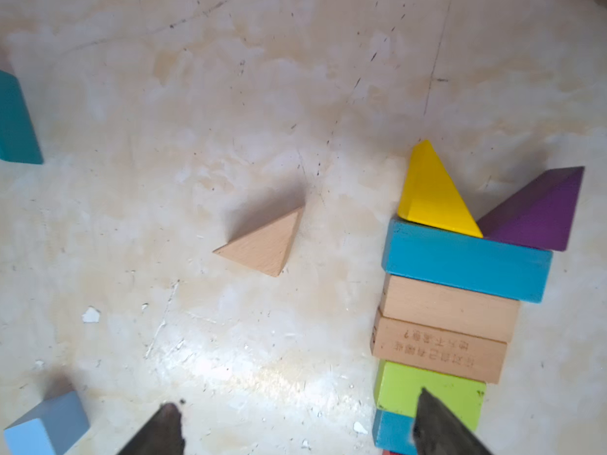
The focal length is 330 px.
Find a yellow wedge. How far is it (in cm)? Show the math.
Position in the image: (431, 193)
Endpoints: (401, 217), (455, 187)
Apparent size = sqrt((455 - 401)^2 + (217 - 187)^2) = 62 px
Actual size ≈ 3.2 cm
Distance from the camera = focal length * actual size / apparent size = 330 * 3.2 / 62 = 17.0 cm
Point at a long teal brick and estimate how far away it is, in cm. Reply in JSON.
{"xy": [466, 267], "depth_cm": 19.0}
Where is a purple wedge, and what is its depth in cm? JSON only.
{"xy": [542, 211], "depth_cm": 17.4}
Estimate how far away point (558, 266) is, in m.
0.200
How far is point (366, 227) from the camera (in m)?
0.209
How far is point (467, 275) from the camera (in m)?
0.191
